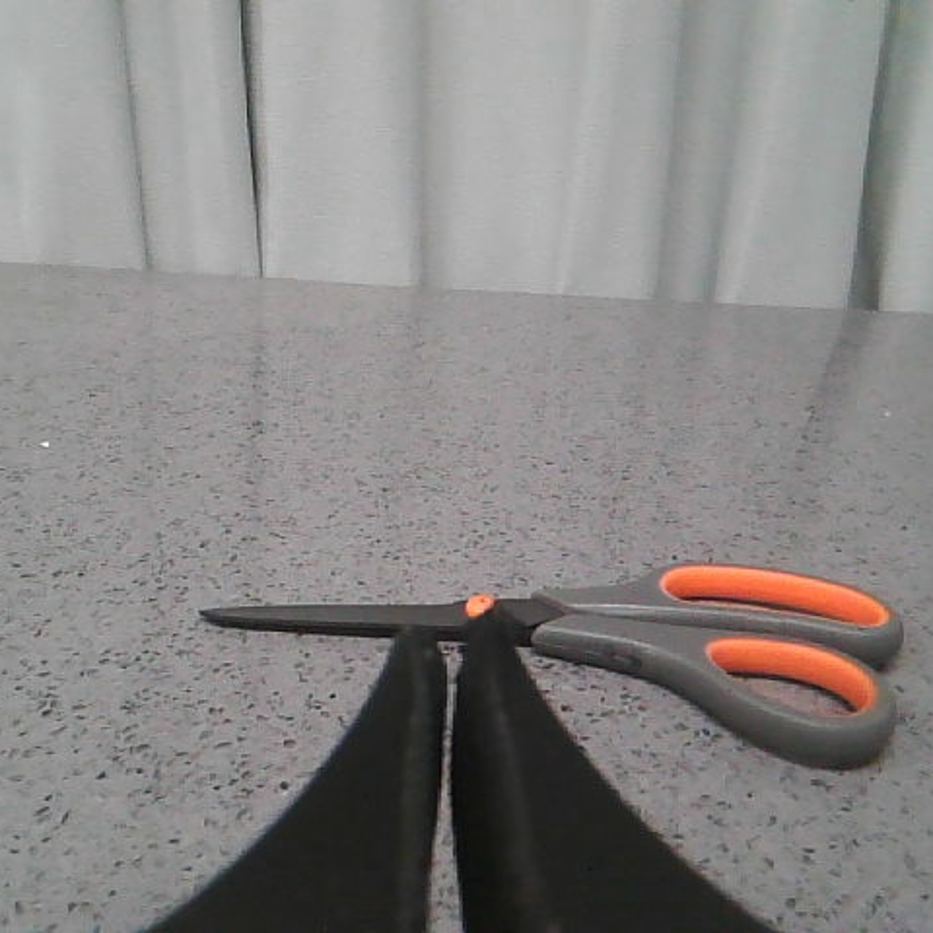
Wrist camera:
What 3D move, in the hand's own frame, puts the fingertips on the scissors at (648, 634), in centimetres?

5.7 cm to the right, 7.8 cm down, 13.6 cm forward.

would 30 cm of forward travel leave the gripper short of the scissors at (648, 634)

no

